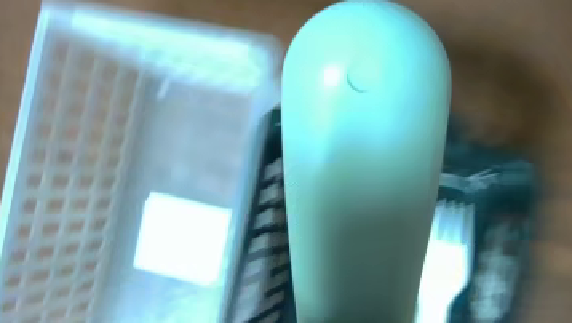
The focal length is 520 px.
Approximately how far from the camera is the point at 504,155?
0.949ft

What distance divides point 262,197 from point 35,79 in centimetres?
13.0

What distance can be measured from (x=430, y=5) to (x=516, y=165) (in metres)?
0.108

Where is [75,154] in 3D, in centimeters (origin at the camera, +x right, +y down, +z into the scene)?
(-11.9, -0.4, 31.2)

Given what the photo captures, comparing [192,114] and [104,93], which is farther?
[192,114]

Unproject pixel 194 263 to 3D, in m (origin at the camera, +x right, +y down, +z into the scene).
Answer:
(-0.057, 0.065, 0.337)

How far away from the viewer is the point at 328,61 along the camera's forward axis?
0.066 metres

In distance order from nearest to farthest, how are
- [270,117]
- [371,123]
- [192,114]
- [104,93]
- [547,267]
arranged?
[371,123], [270,117], [547,267], [104,93], [192,114]

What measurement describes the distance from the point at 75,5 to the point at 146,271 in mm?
186

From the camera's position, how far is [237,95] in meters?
0.336

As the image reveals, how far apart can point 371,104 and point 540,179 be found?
257mm

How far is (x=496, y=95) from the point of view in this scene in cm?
29.3

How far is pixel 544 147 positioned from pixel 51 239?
0.286 meters

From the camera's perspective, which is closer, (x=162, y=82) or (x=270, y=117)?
(x=270, y=117)

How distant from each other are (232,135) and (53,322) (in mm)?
154

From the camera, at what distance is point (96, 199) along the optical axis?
335mm

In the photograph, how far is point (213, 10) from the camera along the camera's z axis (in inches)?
13.63

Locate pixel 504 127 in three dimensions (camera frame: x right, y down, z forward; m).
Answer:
(0.127, -0.020, 0.291)

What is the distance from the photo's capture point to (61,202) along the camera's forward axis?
309 millimetres

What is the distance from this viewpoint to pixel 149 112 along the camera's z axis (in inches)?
13.91

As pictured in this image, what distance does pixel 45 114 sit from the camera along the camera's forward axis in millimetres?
286

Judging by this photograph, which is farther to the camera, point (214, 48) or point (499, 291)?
point (499, 291)

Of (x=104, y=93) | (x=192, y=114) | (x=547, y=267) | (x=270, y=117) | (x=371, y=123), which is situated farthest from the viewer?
(x=192, y=114)
